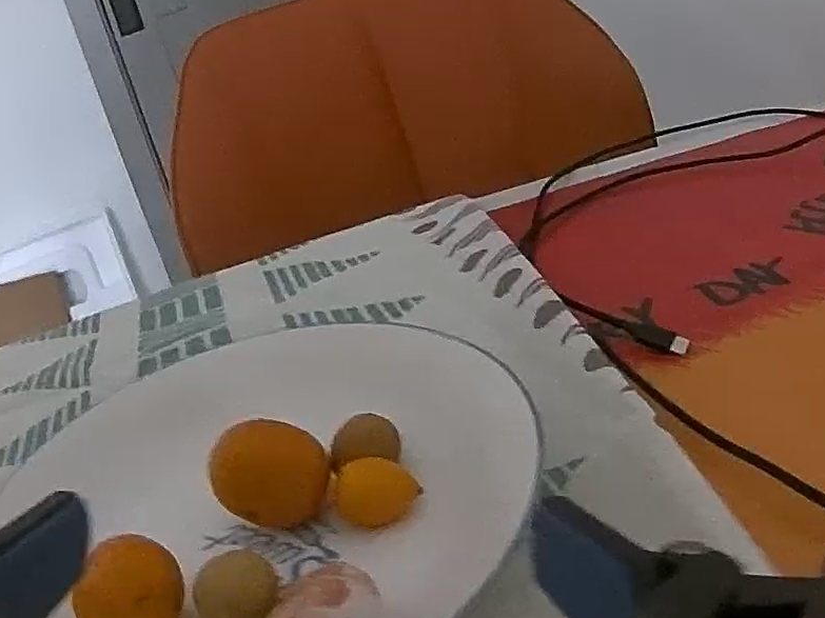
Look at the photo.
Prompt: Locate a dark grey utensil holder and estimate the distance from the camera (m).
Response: I can't answer that: there isn't a dark grey utensil holder in the photo.

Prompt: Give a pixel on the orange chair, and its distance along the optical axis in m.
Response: (398, 92), 0.78m

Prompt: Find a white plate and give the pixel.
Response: (494, 421)

